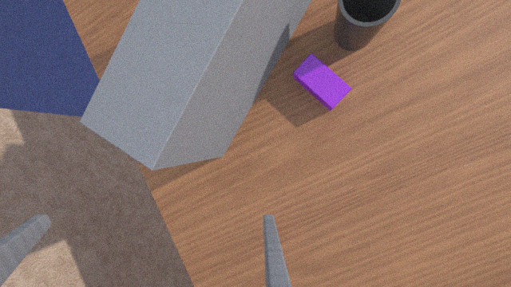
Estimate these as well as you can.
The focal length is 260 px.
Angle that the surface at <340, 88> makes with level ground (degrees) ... 0°
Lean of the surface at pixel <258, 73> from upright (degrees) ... 0°
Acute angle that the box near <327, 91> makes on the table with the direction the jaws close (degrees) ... 43°
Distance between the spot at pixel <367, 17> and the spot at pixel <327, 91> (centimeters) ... 8.9 centimetres
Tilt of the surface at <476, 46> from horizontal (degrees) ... 0°
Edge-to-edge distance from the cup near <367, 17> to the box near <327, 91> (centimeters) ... 2.8 centimetres
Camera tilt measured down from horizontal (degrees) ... 79°
